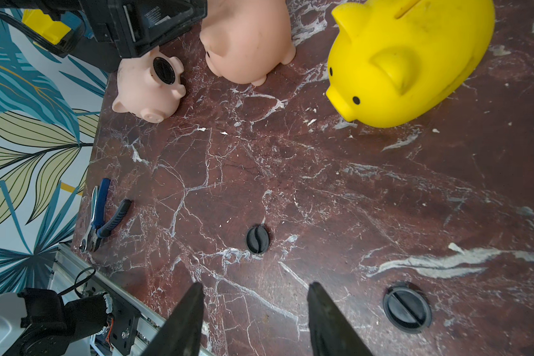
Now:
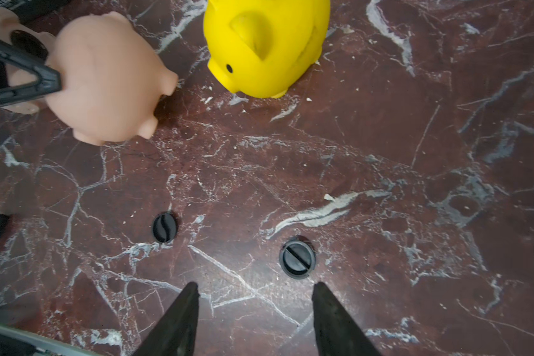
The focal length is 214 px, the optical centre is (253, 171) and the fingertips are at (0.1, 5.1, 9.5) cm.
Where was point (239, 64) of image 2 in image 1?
[370, 97]
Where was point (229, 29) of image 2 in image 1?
[369, 64]
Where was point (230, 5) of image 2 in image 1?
[373, 40]
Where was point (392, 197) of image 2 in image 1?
out of view
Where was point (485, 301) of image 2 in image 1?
out of view
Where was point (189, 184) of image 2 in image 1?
[284, 202]
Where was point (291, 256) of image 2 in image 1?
[398, 303]
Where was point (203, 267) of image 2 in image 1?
[292, 287]
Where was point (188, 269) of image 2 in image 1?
[277, 285]
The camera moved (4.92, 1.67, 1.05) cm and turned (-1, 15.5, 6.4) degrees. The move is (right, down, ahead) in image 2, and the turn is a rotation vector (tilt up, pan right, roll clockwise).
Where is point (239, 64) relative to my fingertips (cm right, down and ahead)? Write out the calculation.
Same point in image 1: (370, 97)
Lens distortion: small
Without the rotation = (370, 97) rotated by (1, -15.5, -6.4) degrees = (296, 92)
Disparity in x = 296 - 239 = 57 px
Pixels from centre = 296 - 253 = 43 px
Depth = (focal length · move right - pixels from centre · move ahead) / disparity = (214 · 4.92 - 43 · 1.05) / 57 = (1052.88 - 45.15) / 57 = 1007.73 / 57 = 17.7 cm
Right of the camera ≈ -1.2 cm
Down from the camera ≈ -8.3 cm
From the fingertips = (right, down, depth) - fingertips = (-1.2, -8.3, 17.7) - (0.1, 5.1, 9.5) = (-1.3, -13.4, 8.2) cm
Between the fingers? no
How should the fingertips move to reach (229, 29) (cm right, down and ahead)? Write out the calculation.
Same point in image 1: (369, 64)
Lens distortion: small
Without the rotation = (369, 64) rotated by (1, -15.5, -6.4) degrees = (292, 61)
Disparity in x = 292 - 229 = 63 px
Pixels from centre = 292 - 253 = 39 px
Depth = (focal length · move right - pixels from centre · move ahead) / disparity = (214 · 4.92 - 39 · 1.05) / 63 = (1052.88 - 40.95) / 63 = 1011.93 / 63 = 16.1 cm
Right of the camera ≈ -1.8 cm
Down from the camera ≈ -10.0 cm
From the fingertips = (right, down, depth) - fingertips = (-1.8, -10.0, 16.1) - (0.1, 5.1, 9.5) = (-1.9, -15.1, 6.6) cm
Between the fingers? no
